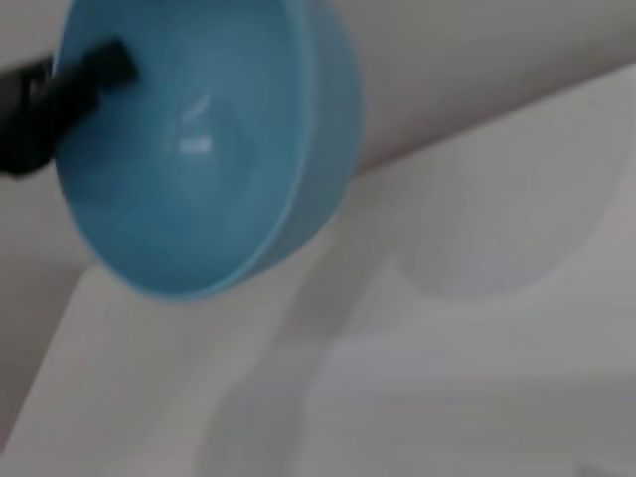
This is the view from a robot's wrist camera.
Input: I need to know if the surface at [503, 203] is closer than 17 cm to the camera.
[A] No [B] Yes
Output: A
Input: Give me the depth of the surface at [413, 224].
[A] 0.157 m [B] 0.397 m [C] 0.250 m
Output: B
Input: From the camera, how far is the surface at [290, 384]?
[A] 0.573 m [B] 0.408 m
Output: B
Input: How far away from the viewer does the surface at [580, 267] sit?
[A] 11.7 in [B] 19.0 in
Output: A
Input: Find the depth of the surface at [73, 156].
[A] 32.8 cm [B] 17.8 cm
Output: A
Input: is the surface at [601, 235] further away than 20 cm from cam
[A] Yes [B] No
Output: A
